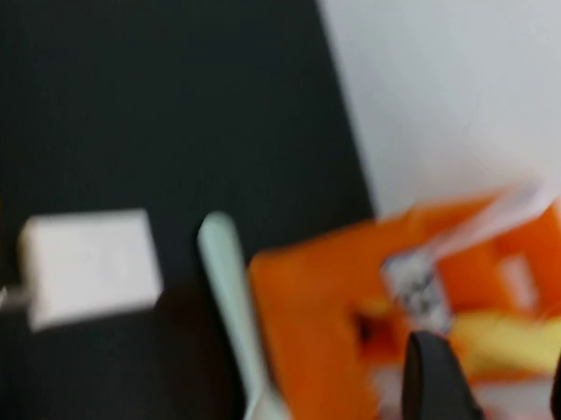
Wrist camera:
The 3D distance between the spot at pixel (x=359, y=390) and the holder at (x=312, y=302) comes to 5 cm.
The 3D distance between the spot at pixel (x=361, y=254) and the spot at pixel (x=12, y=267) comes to 16 cm.
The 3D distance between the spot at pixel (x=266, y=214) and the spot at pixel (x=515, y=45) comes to 18 cm.
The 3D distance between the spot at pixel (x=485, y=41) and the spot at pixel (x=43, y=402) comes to 32 cm.
